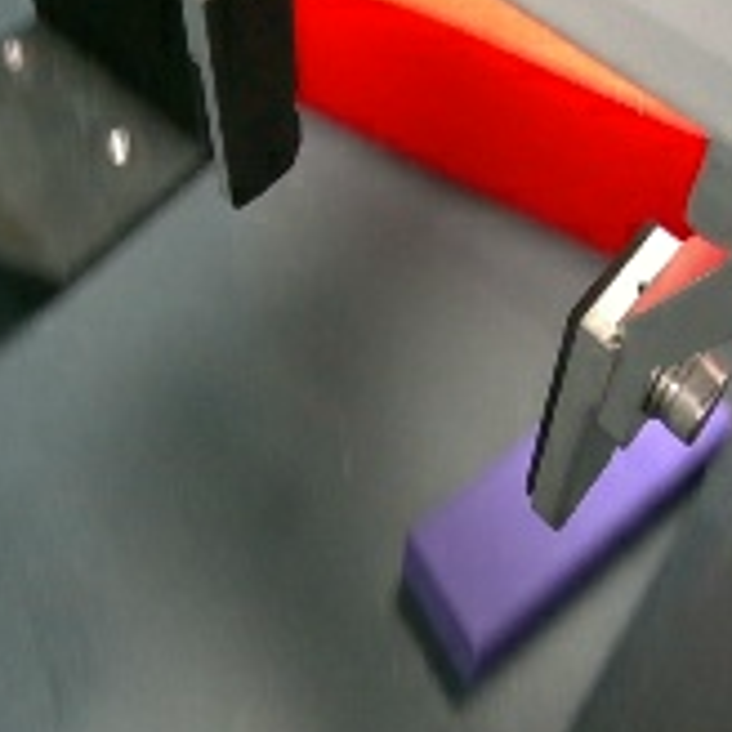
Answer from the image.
the spot at pixel x=301, y=479 camera depth: 220mm
the spot at pixel x=618, y=328/the spot at pixel x=667, y=595 farther from lens: The spot at pixel x=667, y=595
deeper of the spot at pixel x=29, y=292 and the spot at pixel x=149, y=573: The spot at pixel x=29, y=292
camera depth of the spot at pixel x=176, y=644: 194mm
the spot at pixel x=104, y=484 camera range: 220mm
Distance (the spot at pixel x=176, y=644, the spot at pixel x=104, y=484): 50mm
